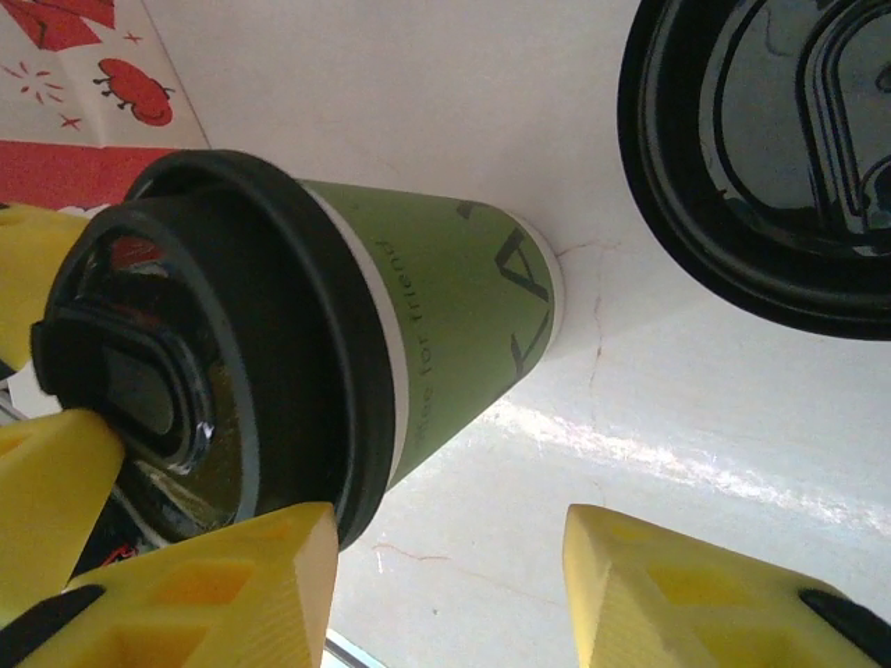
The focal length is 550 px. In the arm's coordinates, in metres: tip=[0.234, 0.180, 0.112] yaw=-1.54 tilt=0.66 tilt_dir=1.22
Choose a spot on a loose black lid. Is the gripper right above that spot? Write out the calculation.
Loose black lid: pixel (780, 153)
Going straight down, the gripper lands at: (635, 382)
Error right in the image ~ 0.034 m
Error up in the image ~ 0.065 m
Image right, in the arm's axes = (cos(yaw), sin(yaw)) = (cos(-1.54), sin(-1.54)) = (0.031, -1.000)
Image up, in the arm's axes = (-sin(yaw), cos(yaw)) = (1.000, 0.031)
Move = error right * image right + error up * image up = 0.034 * (0.031, -1.000) + 0.065 * (1.000, 0.031) = (0.066, -0.032) m
New position = tip + move = (0.234, 0.180) + (0.066, -0.032) = (0.300, 0.148) m
Distance to move = sqrt(0.066**2 + (-0.032)**2) = 0.073 m
Lined up (within 0.02 m)? 0.073 >= 0.02, so no
